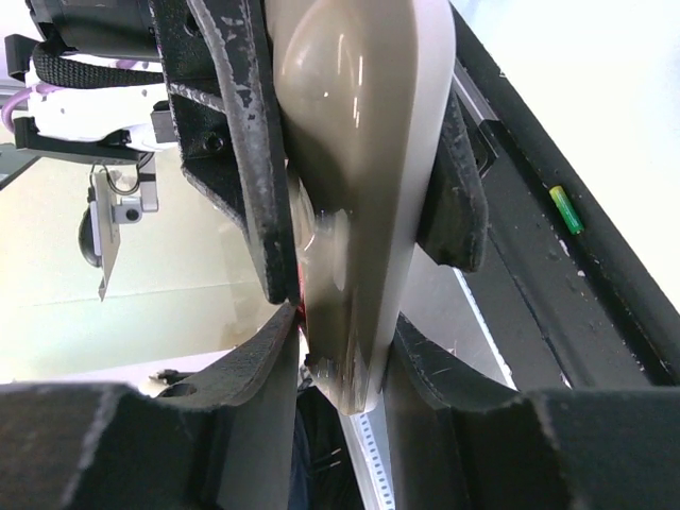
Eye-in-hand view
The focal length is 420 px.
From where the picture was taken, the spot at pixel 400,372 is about eight centimetres away.
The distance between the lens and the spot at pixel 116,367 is one hundred sixty-six centimetres.
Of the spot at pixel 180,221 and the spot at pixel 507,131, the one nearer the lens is the spot at pixel 507,131.
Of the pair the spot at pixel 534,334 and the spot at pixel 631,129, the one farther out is the spot at pixel 534,334.
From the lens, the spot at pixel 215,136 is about twelve centimetres away.
